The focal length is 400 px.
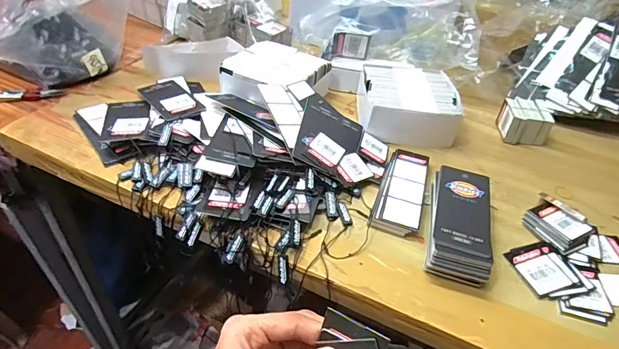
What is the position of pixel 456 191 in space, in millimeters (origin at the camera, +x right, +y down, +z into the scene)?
(145, 17, 389)

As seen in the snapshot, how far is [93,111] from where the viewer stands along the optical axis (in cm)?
48.5

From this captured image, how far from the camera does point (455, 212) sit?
36.4 centimetres

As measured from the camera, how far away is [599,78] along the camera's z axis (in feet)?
1.757

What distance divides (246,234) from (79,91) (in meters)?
0.343

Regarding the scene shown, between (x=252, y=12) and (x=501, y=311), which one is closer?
(x=501, y=311)

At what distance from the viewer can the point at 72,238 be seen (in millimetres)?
601

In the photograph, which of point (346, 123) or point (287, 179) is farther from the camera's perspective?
point (346, 123)

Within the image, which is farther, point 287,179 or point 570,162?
point 570,162

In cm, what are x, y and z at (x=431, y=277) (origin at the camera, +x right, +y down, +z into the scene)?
(10.9, 9.2, 35.3)

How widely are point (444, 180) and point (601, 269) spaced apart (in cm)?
16.6

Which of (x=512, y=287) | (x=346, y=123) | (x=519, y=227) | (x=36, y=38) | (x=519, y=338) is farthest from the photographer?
(x=36, y=38)

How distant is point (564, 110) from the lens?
1.785 feet

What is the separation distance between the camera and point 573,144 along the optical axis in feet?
1.722

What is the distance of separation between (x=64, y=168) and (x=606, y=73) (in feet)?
2.253

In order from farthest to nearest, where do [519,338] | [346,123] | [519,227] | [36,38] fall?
[36,38]
[346,123]
[519,227]
[519,338]

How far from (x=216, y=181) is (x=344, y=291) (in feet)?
0.544

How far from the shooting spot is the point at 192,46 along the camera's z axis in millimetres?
573

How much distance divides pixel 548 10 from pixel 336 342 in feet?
2.357

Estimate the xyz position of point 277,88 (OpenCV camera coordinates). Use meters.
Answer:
(-0.038, -0.101, 0.466)

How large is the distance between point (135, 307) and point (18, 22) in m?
0.622

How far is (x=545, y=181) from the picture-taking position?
0.469 m

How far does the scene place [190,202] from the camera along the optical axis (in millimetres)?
387
